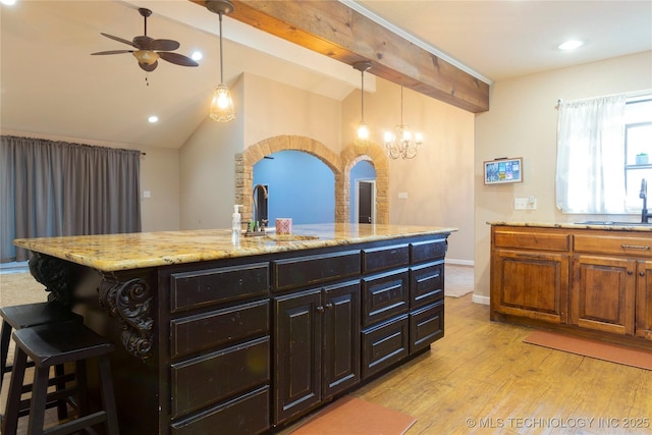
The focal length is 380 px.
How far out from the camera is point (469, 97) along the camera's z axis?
12.1ft

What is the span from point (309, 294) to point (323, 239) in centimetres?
28

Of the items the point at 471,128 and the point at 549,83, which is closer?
the point at 549,83

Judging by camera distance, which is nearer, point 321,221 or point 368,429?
point 368,429

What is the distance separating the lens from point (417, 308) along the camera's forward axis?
8.55 ft

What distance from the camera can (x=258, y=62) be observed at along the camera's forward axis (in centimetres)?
598

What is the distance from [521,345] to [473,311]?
3.09 feet

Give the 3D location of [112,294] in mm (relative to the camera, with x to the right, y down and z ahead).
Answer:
(-696, 252, 1254)

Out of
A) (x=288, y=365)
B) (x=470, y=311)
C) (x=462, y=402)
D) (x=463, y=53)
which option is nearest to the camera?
(x=288, y=365)

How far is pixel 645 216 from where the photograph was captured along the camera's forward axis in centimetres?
313

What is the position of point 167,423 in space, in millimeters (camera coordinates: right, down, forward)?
(-565, 734, 1373)

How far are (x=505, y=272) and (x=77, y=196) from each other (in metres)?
6.88

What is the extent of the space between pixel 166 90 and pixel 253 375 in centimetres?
566

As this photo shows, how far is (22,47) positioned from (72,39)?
23.3 inches

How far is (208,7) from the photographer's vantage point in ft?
6.09

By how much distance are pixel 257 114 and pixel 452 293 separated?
404cm

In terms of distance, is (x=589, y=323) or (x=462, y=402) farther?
(x=589, y=323)

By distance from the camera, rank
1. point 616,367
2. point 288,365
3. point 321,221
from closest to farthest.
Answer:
1. point 288,365
2. point 616,367
3. point 321,221

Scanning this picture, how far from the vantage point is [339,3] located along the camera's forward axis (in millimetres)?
2338

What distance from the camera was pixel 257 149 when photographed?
624 cm

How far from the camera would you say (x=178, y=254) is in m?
1.39

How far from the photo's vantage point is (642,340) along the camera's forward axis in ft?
9.41

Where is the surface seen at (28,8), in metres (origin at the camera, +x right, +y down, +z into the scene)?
(-3.27, -2.29, 4.22)
